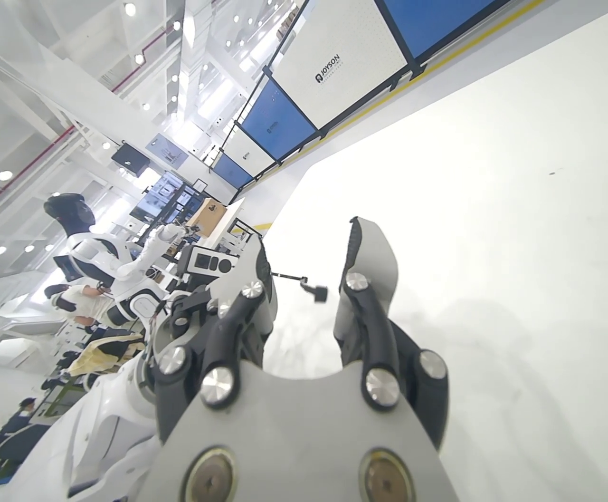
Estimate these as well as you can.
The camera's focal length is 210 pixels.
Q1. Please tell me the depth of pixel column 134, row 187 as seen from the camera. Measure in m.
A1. Close to 4.085m.

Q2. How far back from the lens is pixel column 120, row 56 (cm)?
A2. It's roughly 332.9cm from the lens.

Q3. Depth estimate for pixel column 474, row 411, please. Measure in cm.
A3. 14.0cm.

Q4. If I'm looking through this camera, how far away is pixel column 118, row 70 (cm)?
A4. Somewhere near 351.2cm.

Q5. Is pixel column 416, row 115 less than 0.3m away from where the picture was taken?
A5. no

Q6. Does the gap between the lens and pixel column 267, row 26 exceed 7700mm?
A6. no

